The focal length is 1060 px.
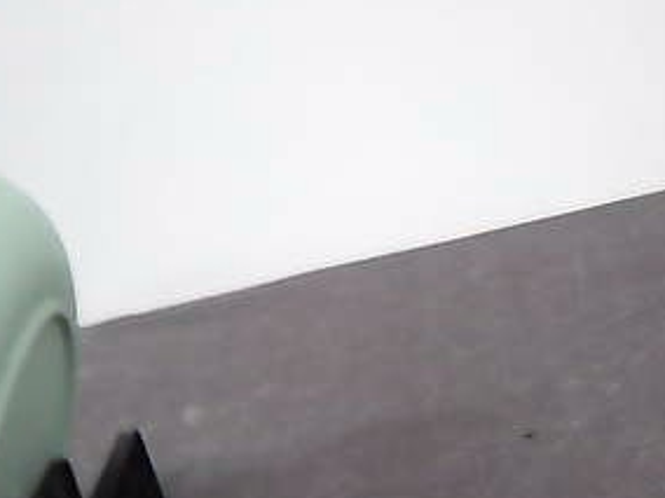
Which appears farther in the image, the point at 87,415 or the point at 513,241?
the point at 513,241

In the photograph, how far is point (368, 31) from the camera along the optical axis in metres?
0.683

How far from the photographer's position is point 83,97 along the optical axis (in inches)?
27.43

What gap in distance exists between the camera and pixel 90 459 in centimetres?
55.2

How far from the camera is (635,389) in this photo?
19.12 inches

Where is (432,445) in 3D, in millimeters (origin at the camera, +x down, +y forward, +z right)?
(90, 481, 46)

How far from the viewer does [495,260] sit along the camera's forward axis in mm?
686

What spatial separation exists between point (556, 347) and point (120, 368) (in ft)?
0.917

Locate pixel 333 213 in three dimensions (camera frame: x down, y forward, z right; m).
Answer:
(-0.024, 0.728, 0.001)

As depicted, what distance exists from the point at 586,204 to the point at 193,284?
0.912 feet

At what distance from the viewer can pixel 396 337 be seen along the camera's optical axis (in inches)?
23.94

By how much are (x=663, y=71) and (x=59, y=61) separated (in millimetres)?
389

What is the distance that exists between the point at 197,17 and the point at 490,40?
187 millimetres

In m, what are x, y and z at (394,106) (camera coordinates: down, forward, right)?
(-0.094, 0.701, 0.041)

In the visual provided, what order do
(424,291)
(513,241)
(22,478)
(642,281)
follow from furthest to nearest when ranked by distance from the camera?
(513,241), (424,291), (642,281), (22,478)

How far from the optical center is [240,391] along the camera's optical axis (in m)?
0.589

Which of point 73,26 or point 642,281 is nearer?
point 642,281

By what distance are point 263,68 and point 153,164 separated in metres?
0.099

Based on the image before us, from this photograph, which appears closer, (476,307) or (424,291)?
(476,307)

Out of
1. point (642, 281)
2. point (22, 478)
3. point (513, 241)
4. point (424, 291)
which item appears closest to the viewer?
point (22, 478)

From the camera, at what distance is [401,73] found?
2.273ft

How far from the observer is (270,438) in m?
0.527

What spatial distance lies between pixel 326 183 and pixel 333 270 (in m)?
0.065
